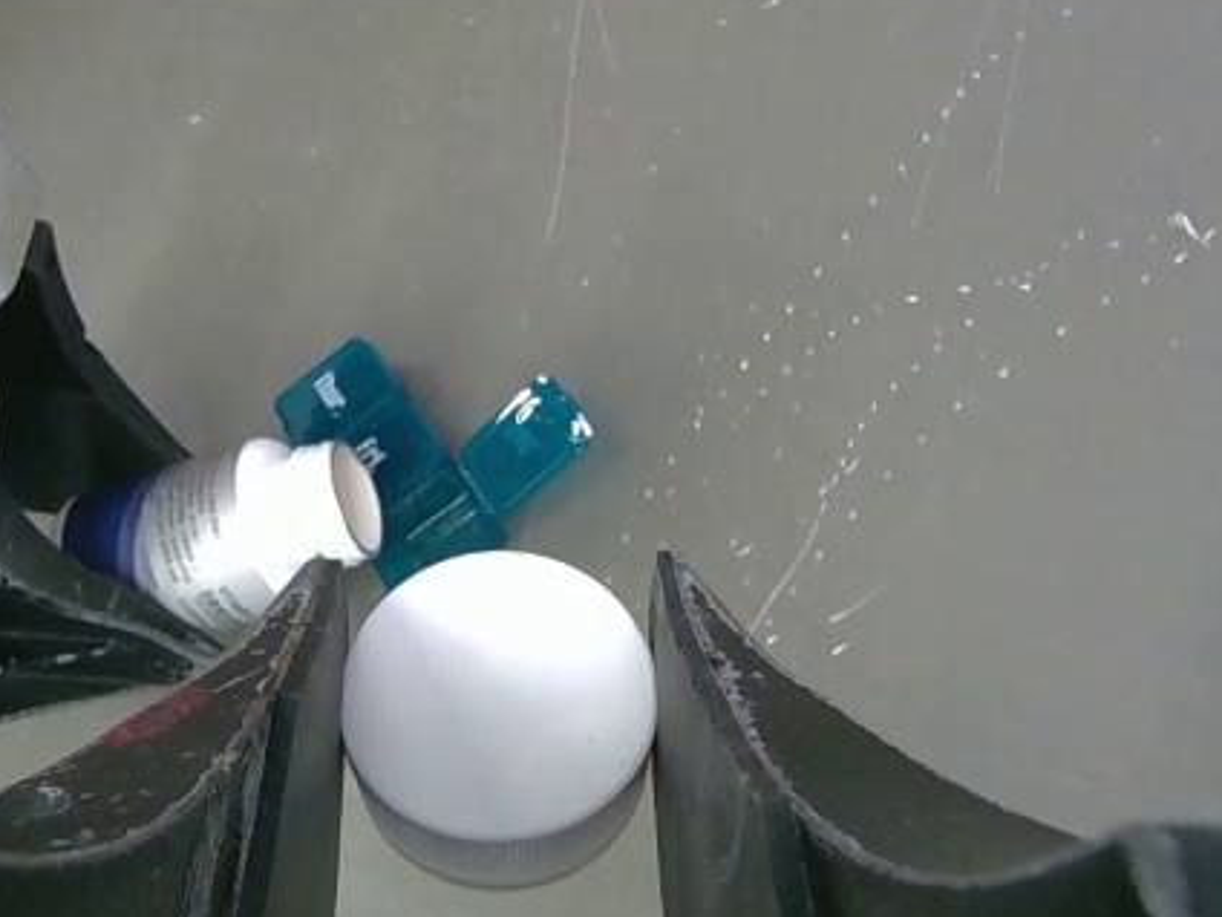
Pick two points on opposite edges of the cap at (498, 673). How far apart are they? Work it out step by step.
Real span: about 4.0 cm
Endpoints: (498, 552), (498, 886)
Span in the image = 886 - 552 = 334 px
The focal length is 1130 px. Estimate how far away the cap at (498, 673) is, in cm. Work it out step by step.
Depth = focal length * real span / span in the image = 1130 * 4.0 / 334 = 13.5 cm
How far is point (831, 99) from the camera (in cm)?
38.7
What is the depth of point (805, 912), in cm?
6.3
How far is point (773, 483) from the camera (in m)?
0.35
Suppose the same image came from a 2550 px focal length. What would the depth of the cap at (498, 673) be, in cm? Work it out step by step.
Depth = focal length * real span / span in the image = 2550 * 4.0 / 334 = 30.5 cm
